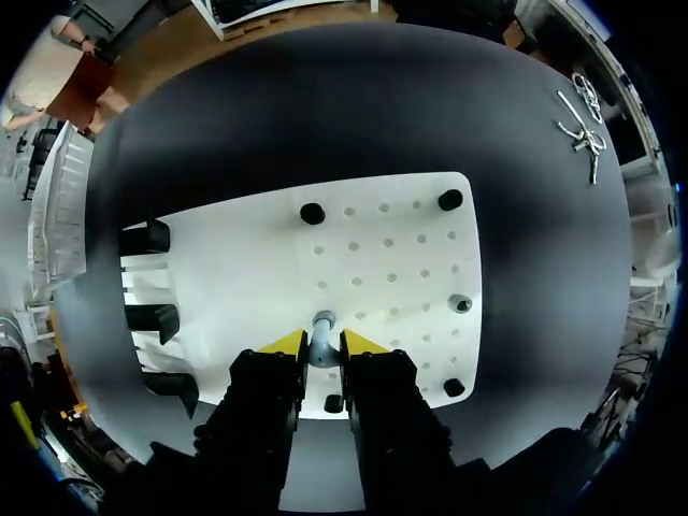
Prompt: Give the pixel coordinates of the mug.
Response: I can't answer that: there isn't a mug in the photo.

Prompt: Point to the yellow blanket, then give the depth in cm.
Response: No yellow blanket in view, so I can't say.

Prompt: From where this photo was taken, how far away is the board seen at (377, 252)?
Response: 12.7 centimetres.

